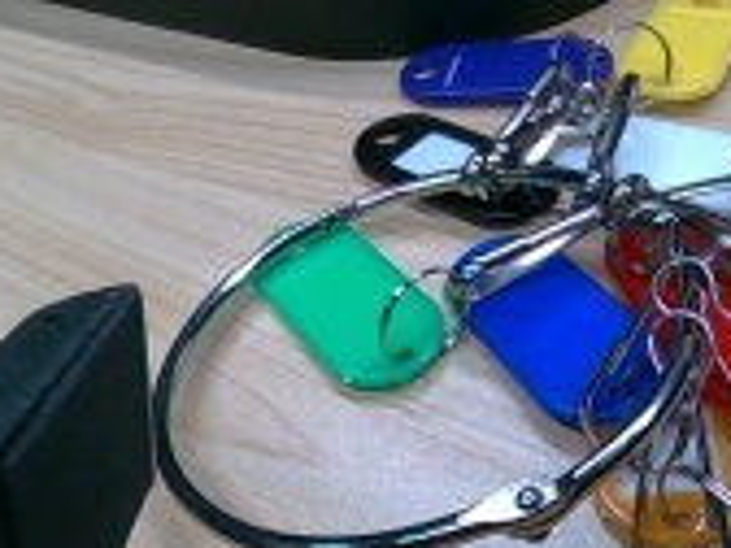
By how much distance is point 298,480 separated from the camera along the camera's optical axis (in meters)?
0.149

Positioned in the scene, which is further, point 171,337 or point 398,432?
point 171,337

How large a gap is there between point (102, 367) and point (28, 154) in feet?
0.505

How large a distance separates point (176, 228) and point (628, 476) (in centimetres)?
10.8

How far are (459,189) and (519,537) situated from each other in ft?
0.265

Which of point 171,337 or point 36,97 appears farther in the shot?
point 36,97

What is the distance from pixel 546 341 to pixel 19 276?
4.35 inches

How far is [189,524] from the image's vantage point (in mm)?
147

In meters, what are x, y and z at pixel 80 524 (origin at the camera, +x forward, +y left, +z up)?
(0.082, 0.025, -0.022)

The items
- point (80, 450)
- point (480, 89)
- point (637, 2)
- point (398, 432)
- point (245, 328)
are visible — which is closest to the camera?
point (80, 450)

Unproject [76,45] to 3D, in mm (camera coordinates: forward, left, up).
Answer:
(260, 78, 62)

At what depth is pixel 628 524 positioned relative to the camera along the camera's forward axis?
13.0 cm

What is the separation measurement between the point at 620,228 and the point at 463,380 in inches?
1.40

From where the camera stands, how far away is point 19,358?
8.4 cm

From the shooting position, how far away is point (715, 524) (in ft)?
0.417

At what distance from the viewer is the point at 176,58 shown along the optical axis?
24.6 cm

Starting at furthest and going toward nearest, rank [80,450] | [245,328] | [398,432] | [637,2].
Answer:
[637,2] > [245,328] > [398,432] > [80,450]

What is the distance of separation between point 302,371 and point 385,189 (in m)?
0.041

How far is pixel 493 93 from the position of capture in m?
0.205

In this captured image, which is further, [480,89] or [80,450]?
[480,89]

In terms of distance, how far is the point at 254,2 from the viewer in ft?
0.759

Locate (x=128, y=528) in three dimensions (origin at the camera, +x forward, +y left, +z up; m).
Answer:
(0.095, 0.024, -0.026)

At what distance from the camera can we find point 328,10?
0.222m
